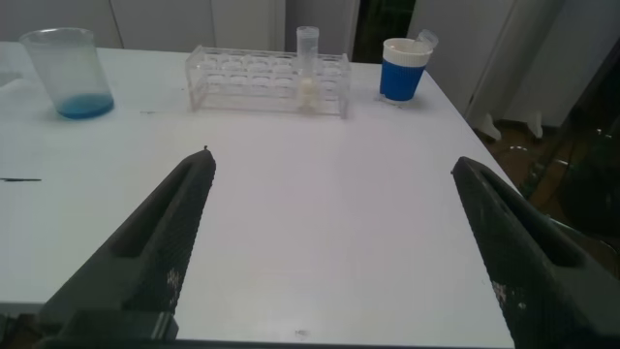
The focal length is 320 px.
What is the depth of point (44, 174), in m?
0.354
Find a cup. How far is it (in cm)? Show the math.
Position in the image: (61, 48)
Opposite edges: (53, 29), (80, 118)
Span in pixels = sqrt((80 - 53)^2 + (118 - 29)^2) = 93 px
Real span: about 12.0 cm
Depth = focal length * real span / span in pixels = 320 * 12.0 / 93 = 41.3 cm
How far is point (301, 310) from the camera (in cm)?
25.3
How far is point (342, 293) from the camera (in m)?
0.267
